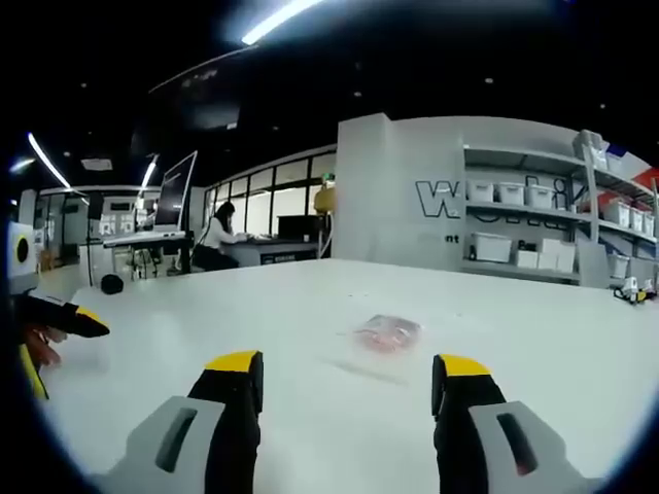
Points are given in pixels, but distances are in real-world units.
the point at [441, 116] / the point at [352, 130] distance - 4.2 feet
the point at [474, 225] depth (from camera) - 7.4 feet
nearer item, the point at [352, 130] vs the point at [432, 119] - the point at [432, 119]
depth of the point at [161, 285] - 1.5 feet
